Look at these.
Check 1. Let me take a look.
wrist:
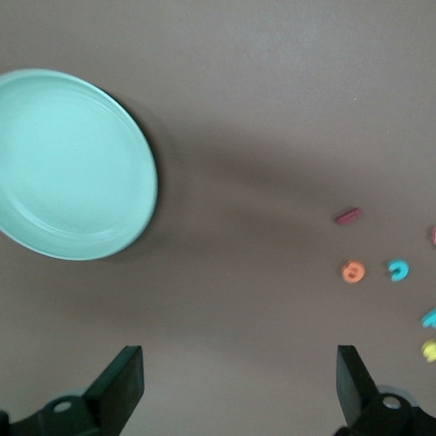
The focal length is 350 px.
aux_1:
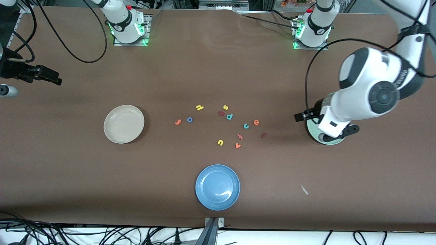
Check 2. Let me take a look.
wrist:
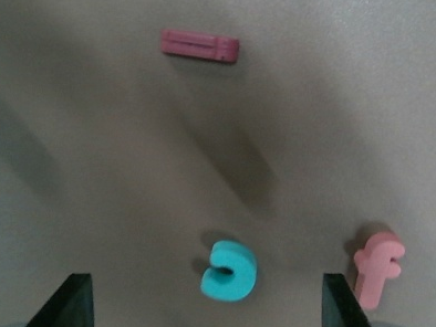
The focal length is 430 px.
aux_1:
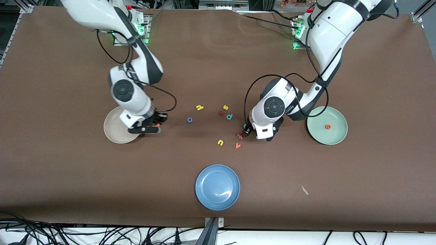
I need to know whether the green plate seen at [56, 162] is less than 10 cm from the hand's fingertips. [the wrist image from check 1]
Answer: no
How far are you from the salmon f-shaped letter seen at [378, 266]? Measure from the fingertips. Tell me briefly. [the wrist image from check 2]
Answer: 6.8 cm, roughly.
